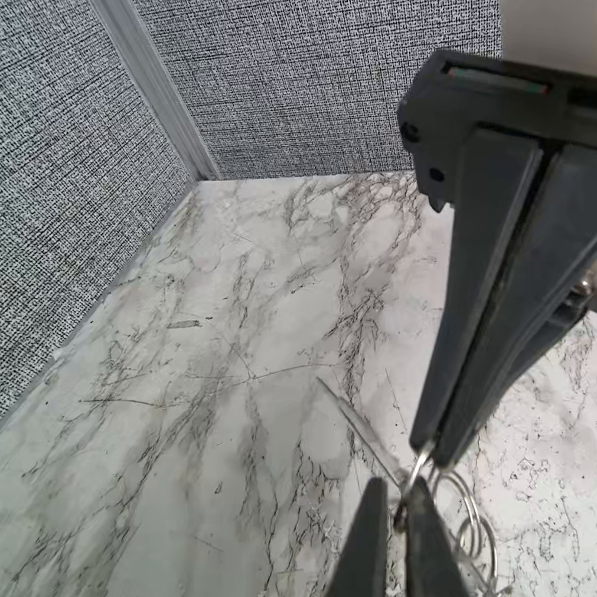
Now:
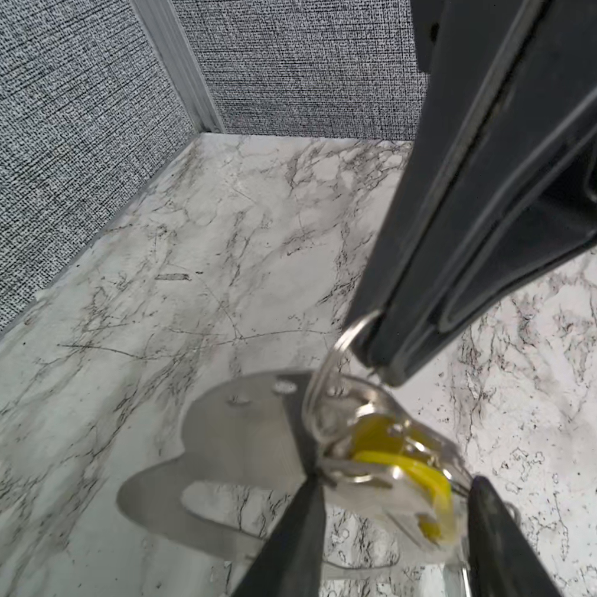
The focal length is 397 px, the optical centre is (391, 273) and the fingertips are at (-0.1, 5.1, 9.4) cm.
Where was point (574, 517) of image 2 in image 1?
[582, 519]
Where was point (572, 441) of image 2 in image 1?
[574, 446]
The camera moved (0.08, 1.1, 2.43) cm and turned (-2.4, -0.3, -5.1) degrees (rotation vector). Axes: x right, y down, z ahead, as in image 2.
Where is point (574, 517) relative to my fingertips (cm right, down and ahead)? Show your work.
In image 1: (582, 519)
Lens distortion: small, but non-square pixels can throw off triangulation
Depth by eye ≈ 26.7 cm
Right of the camera ≈ 12.3 cm
Down from the camera ≈ 15.4 cm
From the fingertips = (right, down, depth) - fingertips = (12.3, 15.4, 26.7) - (-0.1, 5.1, 9.4) = (12.4, 10.3, 17.3) cm
Between the fingers? no
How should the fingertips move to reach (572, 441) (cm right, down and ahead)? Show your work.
In image 1: (574, 446)
Lens distortion: small, but non-square pixels can throw off triangulation
Depth by eye ≈ 29.8 cm
Right of the camera ≈ 13.6 cm
Down from the camera ≈ 11.8 cm
From the fingertips = (right, down, depth) - fingertips = (13.6, 11.8, 29.8) - (-0.1, 5.1, 9.4) = (13.7, 6.7, 20.4) cm
Between the fingers? no
